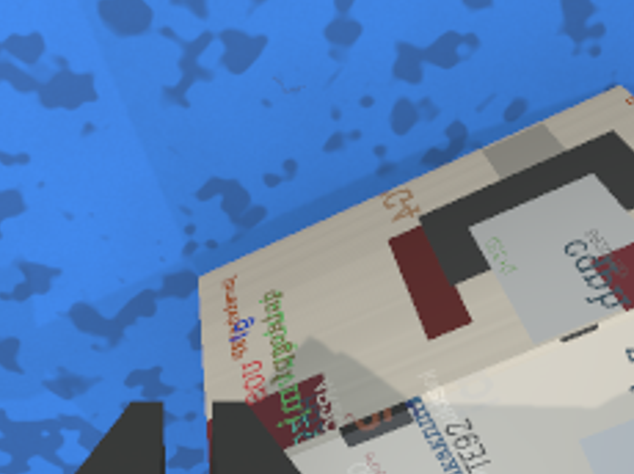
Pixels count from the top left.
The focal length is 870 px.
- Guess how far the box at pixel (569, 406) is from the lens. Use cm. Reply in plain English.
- Estimated at 12.3 centimetres.
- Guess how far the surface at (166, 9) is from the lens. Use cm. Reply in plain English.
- Estimated at 13.2 centimetres.
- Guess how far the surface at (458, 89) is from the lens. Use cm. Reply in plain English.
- Estimated at 14.8 centimetres.
